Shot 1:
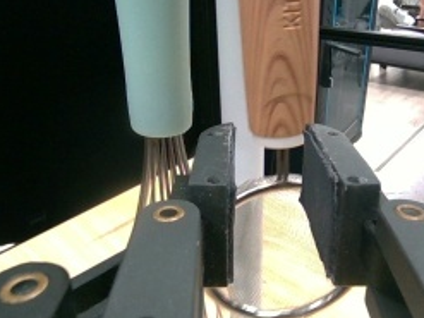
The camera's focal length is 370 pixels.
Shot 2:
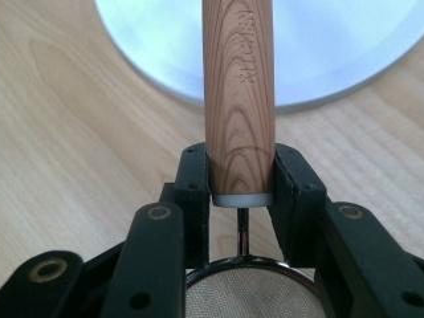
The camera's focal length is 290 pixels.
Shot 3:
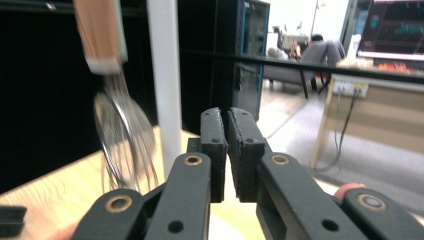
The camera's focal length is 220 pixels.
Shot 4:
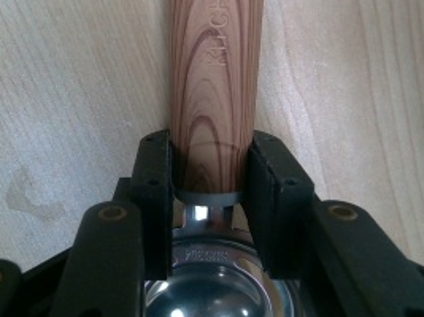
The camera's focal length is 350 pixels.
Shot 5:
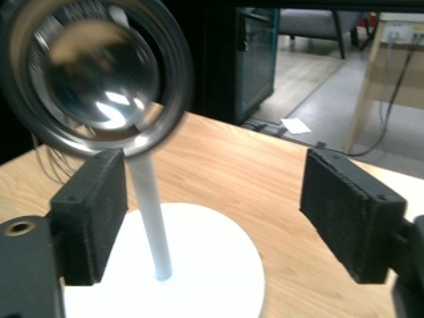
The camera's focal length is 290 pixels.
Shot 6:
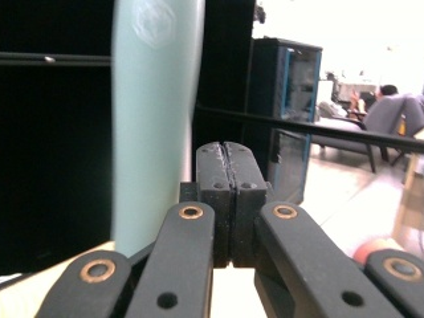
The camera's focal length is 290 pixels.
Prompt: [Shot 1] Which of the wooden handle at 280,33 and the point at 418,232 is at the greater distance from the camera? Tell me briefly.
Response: The wooden handle at 280,33, by depth.

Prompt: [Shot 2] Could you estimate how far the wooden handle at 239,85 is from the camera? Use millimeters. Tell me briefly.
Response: About 91 mm.

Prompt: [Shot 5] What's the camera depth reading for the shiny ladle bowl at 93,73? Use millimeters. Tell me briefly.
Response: 165 mm, roughly.

